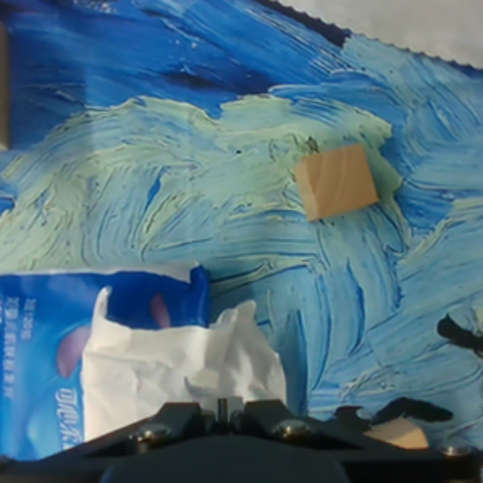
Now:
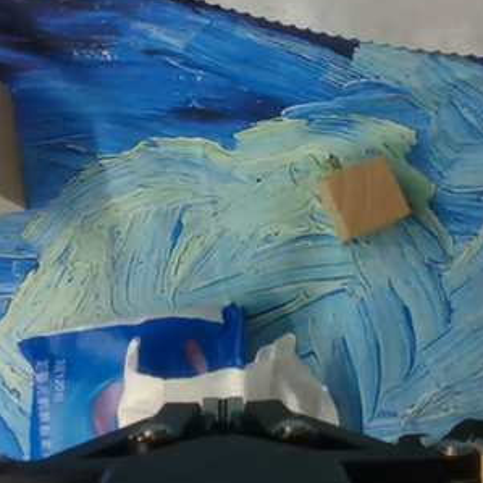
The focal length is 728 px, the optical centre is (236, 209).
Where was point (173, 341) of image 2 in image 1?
[141, 295]
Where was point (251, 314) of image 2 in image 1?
[215, 278]
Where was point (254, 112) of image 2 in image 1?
[242, 85]
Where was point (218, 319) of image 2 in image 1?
[186, 279]
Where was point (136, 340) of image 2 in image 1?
[107, 289]
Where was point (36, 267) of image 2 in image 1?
[11, 207]
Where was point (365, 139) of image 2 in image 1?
[344, 127]
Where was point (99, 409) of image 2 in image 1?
[64, 350]
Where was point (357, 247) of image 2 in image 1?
[322, 227]
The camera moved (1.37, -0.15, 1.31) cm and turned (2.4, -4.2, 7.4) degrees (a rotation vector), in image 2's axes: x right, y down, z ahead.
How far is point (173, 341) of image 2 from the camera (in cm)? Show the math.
Match in image 1: (141, 295)
Lens distortion: small
Corrected for the turn = (141, 295) rotated by (-2.4, 4.2, -7.4) degrees = (208, 333)
Disparity in x = 208 - 173 = 35 px
Pixels from centre = 208 - 236 = -28 px
Depth = (focal length * move right - pixels from centre * move ahead) / disparity = (728 * 1.37 - (-28) * 1.31) / 35 = (997.36 - (-36.68)) / 35 = 1034.04 / 35 = 29.5 cm
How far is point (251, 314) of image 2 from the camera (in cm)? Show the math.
Match in image 1: (215, 278)
Lens distortion: small
Corrected for the turn = (215, 278) rotated by (-2.4, 4.2, -7.4) degrees = (279, 308)
Disparity in x = 279 - 251 = 28 px
Pixels from centre = 279 - 236 = 43 px
Depth = (focal length * move right - pixels from centre * move ahead) / disparity = (728 * 1.37 - 43 * 1.31) / 28 = (997.36 - 56.33) / 28 = 941.03 / 28 = 33.6 cm
